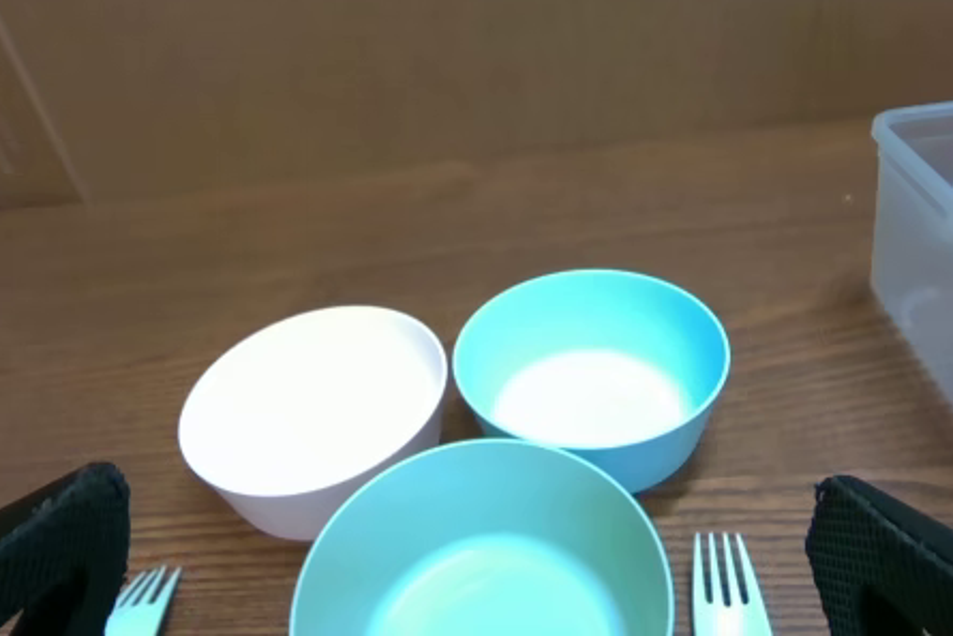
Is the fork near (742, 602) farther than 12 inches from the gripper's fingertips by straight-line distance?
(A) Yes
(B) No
(B)
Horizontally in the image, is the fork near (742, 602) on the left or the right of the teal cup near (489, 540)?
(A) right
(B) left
(A)
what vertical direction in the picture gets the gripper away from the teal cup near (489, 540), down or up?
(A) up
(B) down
(A)
